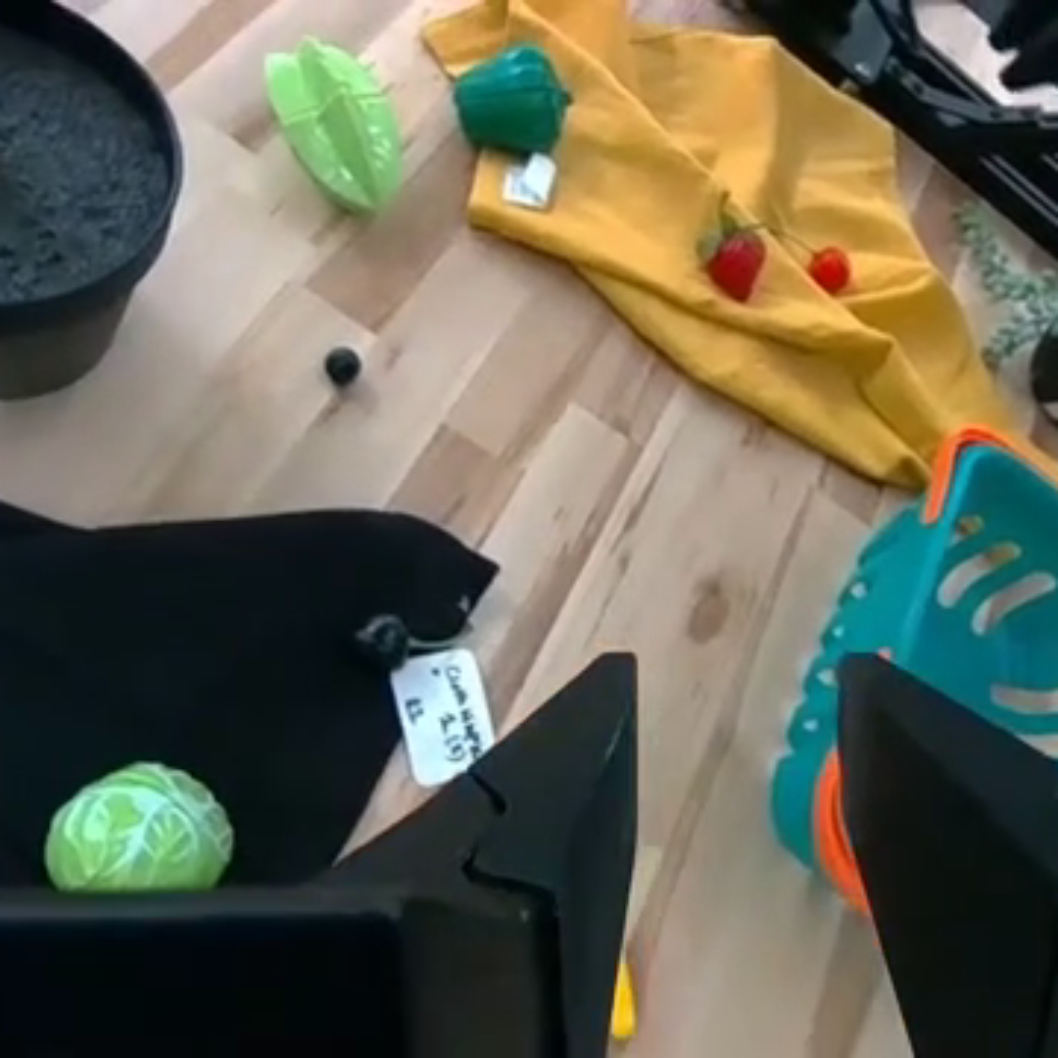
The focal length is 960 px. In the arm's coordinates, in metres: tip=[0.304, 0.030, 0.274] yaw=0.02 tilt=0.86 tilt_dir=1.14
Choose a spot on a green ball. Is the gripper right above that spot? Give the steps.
Green ball: at (142, 839)
Where the gripper would land: (344, 869)
Gap right in the picture ≈ -0.067 m
Gap up in the picture ≈ 0.003 m
Picture right, in the arm's axes = (cos(yaw), sin(yaw)) = (cos(0.02), sin(0.02)) = (1.000, 0.020)
Picture up, in the arm's axes = (-sin(yaw), cos(yaw)) = (-0.020, 1.000)
Move = gap right × picture right + gap up × picture up = -0.067 × (1.000, 0.020) + 0.003 × (-0.020, 1.000) = (-0.067, 0.002) m
New position = tip + move = (0.304, 0.030) + (-0.067, 0.002) = (0.237, 0.032) m
Length of the move = √((-0.067)² + 0.002²) = 0.067 m
Lined up (within 0.02 m)? 0.067 ≥ 0.02, so no
